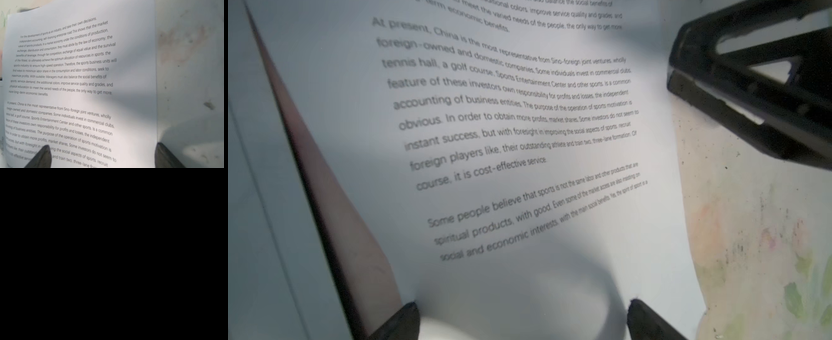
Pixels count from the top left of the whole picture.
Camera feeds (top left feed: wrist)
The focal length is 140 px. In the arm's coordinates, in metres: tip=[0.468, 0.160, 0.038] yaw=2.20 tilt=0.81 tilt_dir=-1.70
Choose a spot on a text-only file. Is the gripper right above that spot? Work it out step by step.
Text-only file: pixel (81, 70)
Where the gripper would land: (117, 138)
Offset right in the picture: about -0.038 m
Offset up in the picture: about 0.053 m
Picture right, in the arm's axes = (cos(yaw), sin(yaw)) = (cos(2.20), sin(2.20)) = (-0.589, 0.808)
Picture up, in the arm's axes = (-sin(yaw), cos(yaw)) = (-0.808, -0.589)
Move = offset right * picture right + offset up * picture up = -0.038 * (-0.589, 0.808) + 0.053 * (-0.808, -0.589) = (-0.020, -0.062) m
Target = tip + move = (0.468, 0.160) + (-0.020, -0.062) = (0.448, 0.098) m
Length of the move = sqrt((-0.020)^2 + (-0.062)^2) = 0.065 m
Lined up (within 0.02 m)? 0.065 >= 0.02, so no
